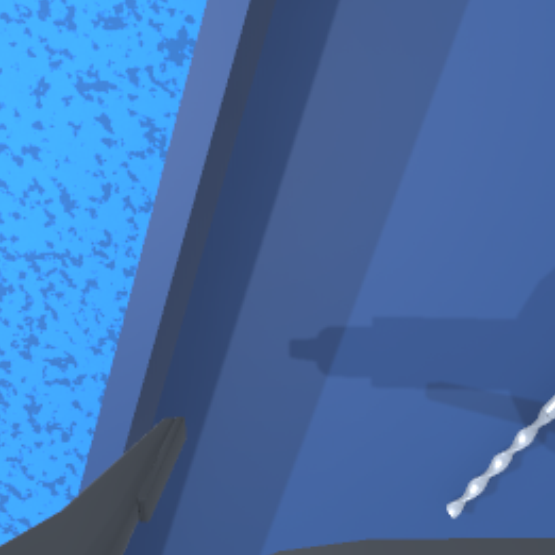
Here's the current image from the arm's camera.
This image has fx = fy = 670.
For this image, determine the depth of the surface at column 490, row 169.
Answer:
4.7 inches
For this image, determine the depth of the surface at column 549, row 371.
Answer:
5.2 inches
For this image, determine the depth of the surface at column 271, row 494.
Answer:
6.1 inches
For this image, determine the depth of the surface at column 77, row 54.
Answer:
5.1 inches
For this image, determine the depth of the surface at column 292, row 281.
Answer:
5.3 inches
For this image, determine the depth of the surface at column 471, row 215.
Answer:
4.9 inches
